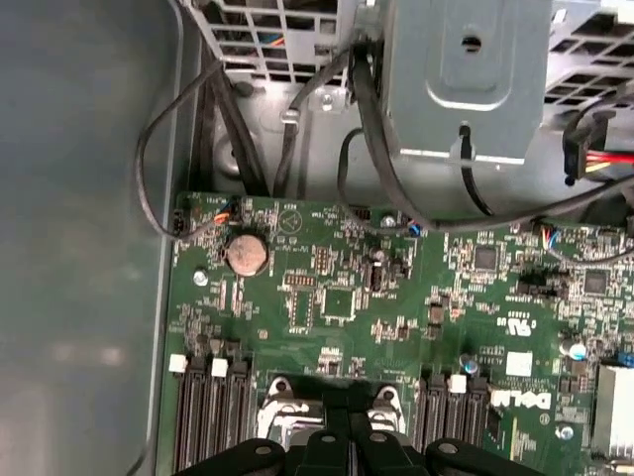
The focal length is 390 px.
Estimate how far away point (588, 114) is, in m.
0.209
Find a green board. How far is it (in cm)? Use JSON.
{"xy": [307, 312], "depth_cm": 20.3}
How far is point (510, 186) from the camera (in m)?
0.214
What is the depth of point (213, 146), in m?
0.217
